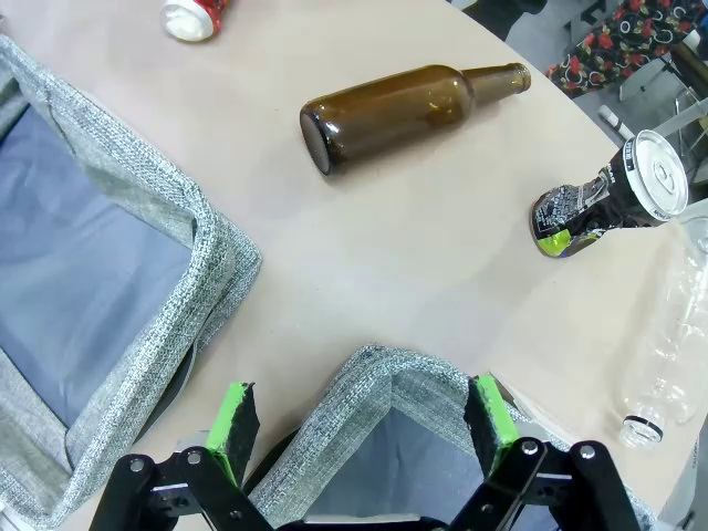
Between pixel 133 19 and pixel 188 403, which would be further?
pixel 133 19

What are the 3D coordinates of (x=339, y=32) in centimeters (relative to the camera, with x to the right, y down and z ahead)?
(-1.4, -21.1, 30.3)

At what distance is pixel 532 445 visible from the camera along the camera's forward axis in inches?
3.75

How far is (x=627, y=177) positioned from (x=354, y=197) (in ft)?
0.598

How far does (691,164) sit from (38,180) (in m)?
2.002

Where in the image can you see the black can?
[581,216]

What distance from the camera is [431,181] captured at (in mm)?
292

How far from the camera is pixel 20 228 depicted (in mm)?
232

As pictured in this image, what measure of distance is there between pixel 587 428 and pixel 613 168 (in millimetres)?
217

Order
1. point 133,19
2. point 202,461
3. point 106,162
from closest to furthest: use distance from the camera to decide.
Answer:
point 202,461 → point 106,162 → point 133,19

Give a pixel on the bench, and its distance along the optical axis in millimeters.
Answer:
(443, 267), 282 millimeters

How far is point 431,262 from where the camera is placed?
282 mm

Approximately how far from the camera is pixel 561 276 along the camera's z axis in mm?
298

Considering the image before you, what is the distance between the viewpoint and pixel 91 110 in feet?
0.488

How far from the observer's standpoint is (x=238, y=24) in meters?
0.290

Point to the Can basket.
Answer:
[365, 382]

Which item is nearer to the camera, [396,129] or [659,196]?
[659,196]

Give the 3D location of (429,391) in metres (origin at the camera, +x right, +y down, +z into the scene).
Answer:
(0.050, 0.077, 0.253)

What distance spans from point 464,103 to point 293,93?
0.427ft

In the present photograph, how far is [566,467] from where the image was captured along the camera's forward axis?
3.50 inches
